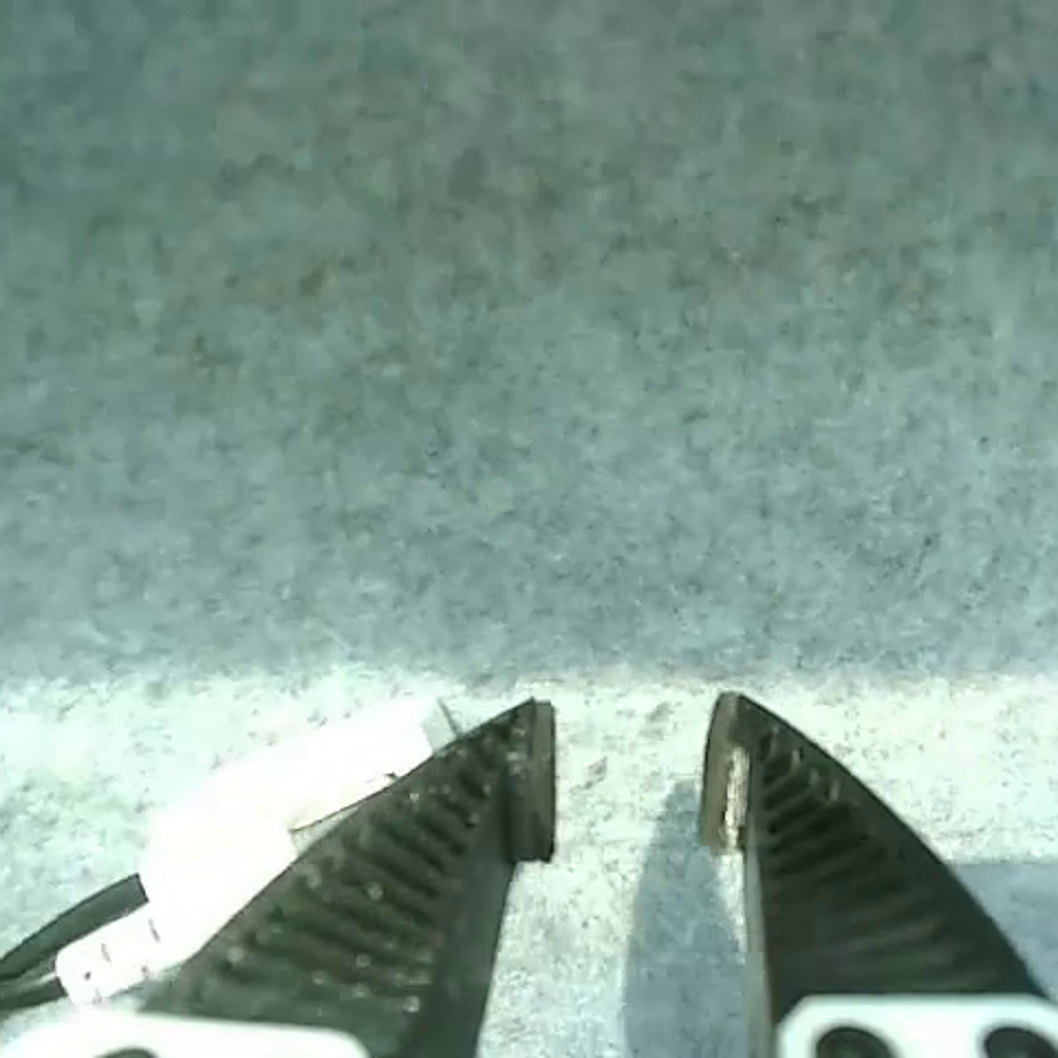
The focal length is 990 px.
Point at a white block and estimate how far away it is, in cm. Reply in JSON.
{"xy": [263, 827], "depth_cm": 18.0}
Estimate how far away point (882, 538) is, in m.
0.175
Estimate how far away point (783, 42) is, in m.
0.165
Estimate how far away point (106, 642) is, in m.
0.176
